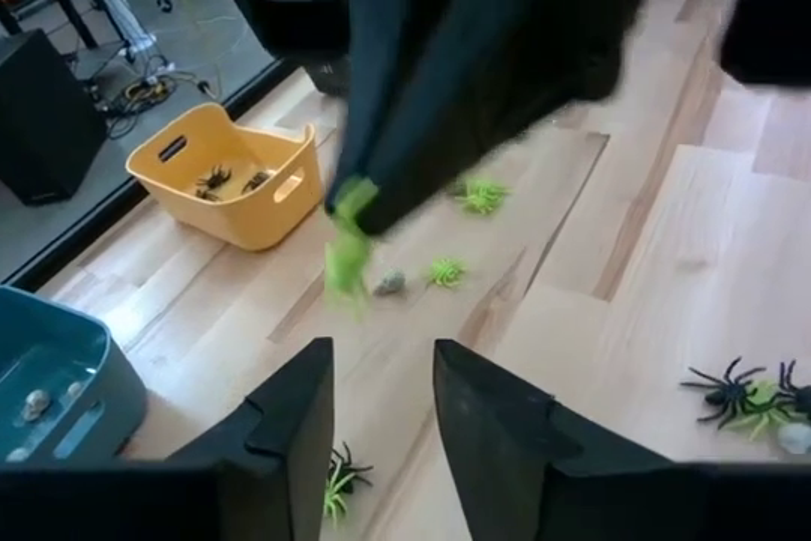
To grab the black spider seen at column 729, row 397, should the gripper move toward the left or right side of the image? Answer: Right
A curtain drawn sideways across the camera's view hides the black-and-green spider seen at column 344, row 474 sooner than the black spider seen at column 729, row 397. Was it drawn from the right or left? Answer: Left
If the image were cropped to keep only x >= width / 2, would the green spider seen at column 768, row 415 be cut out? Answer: No
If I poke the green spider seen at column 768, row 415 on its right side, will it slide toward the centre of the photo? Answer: Yes
